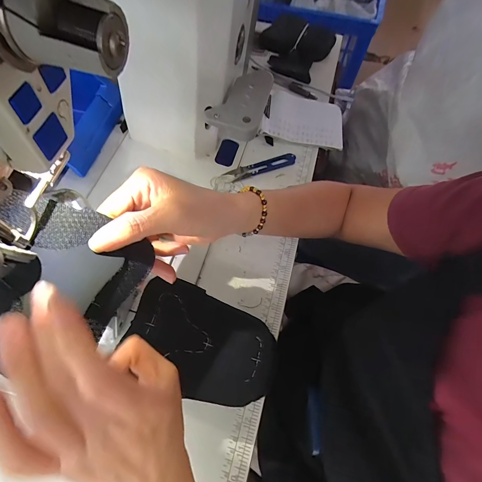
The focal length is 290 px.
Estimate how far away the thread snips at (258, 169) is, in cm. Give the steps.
Opposite edges: (221, 177), (295, 156)
Real span ≈ 12.2 cm
Span in pixels = sqrt((295 - 221)^2 + (177 - 156)^2) = 77 px
Distance = focal length * real span / span in pixels = 290 * 12.2 / 77 = 45.9 cm
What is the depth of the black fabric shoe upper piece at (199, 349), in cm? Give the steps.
Opposite edges: (135, 313), (269, 384)
Real span ≈ 14.6 cm
Span in pixels = sqrt((269 - 135)^2 + (384 - 313)^2) = 152 px
Distance = focal length * real span / span in pixels = 290 * 14.6 / 152 = 27.9 cm
